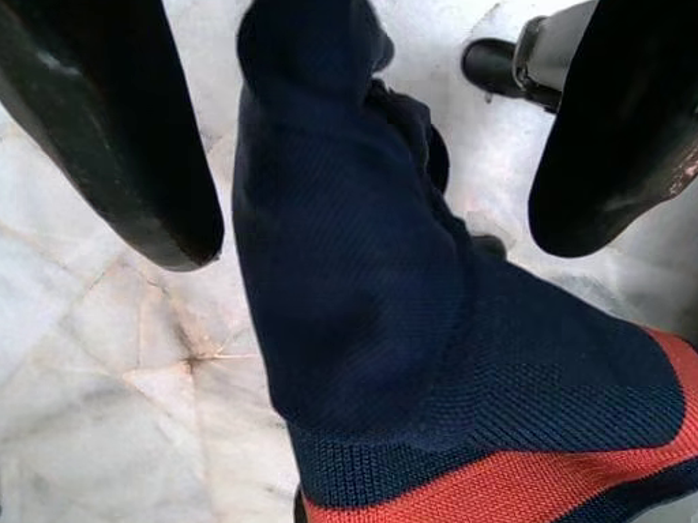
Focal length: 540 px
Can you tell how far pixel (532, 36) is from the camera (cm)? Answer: I'd say 48.5 centimetres.
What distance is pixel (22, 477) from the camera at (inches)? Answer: 39.2 inches or so.
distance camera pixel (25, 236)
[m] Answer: Roughly 0.852 metres.
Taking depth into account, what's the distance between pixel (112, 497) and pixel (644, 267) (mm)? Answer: Just about 1042 millimetres.
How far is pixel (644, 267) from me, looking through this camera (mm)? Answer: It's about 866 millimetres away.
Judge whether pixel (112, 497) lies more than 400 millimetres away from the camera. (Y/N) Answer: Y
